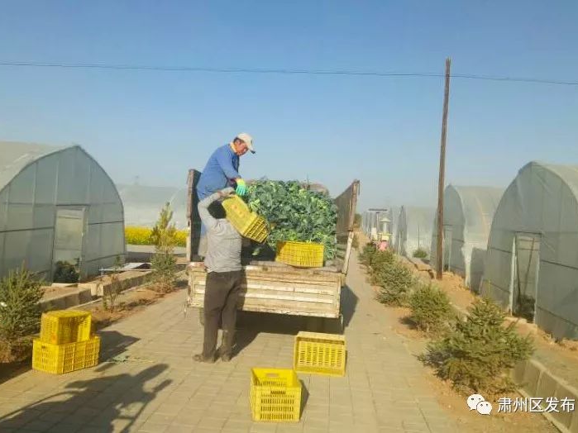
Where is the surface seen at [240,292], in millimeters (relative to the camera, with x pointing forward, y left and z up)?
(7091, 716, -1122)

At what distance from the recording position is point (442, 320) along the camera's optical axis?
9.64 meters

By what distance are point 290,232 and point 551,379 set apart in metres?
4.60

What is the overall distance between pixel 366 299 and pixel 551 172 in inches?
246

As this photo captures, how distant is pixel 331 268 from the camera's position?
748 cm

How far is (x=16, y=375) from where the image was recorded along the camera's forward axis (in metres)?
5.76

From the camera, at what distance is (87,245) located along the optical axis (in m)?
14.9

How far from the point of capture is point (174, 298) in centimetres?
1245

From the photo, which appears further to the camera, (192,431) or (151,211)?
(151,211)

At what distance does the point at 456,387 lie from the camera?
20.6 feet

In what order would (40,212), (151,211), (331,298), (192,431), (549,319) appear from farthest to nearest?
(151,211) → (40,212) → (549,319) → (331,298) → (192,431)

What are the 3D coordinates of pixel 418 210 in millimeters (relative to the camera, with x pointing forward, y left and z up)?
(31878, -8494, 403)

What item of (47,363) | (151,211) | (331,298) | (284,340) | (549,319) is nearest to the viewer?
(47,363)

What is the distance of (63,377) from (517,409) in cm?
545

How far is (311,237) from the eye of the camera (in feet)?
29.5

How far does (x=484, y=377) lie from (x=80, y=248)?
13.2 m

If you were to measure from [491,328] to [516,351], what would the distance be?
1.23ft

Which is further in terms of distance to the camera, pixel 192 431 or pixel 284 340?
pixel 284 340

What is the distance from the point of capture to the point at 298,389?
4.99m

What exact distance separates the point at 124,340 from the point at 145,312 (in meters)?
2.55

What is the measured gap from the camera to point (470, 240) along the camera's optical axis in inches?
799

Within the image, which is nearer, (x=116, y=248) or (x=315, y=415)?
(x=315, y=415)

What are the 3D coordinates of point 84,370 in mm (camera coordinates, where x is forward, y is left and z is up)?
(6122, 2599, -1962)
